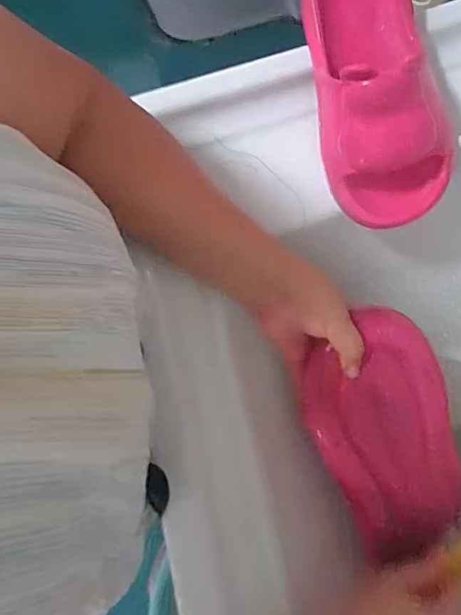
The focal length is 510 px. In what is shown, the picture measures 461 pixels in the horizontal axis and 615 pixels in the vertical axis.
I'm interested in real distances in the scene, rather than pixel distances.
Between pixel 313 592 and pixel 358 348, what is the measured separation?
170mm

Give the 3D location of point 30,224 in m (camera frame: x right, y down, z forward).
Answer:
(-0.086, -0.041, 0.246)

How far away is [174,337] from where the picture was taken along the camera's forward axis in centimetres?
48.2

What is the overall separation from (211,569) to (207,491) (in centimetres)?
5.1

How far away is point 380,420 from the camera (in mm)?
444

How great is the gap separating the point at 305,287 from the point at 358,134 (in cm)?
13.0

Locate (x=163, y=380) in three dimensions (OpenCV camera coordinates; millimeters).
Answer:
(-49, 52, 485)

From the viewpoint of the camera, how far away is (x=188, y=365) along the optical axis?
1.590ft

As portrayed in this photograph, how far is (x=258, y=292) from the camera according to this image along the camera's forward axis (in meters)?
0.43

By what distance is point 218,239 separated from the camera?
40.2 cm

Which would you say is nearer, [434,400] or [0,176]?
[0,176]

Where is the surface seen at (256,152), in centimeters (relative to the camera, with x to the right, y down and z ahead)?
(2.7, -14.9, 46.5)

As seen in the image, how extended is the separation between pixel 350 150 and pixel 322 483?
271 millimetres

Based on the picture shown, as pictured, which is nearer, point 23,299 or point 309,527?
point 23,299

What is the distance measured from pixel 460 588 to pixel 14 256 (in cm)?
40.8

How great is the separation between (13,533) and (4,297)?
0.09 meters

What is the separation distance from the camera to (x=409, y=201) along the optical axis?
406 mm

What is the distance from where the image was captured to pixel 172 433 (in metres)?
0.48

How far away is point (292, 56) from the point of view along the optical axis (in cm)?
43.2

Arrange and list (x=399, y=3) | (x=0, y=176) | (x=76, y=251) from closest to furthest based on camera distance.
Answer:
(x=0, y=176) → (x=76, y=251) → (x=399, y=3)

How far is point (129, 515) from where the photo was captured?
35.0cm

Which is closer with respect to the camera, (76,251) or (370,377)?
(76,251)

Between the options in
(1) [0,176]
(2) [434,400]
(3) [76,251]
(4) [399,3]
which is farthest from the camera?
(2) [434,400]
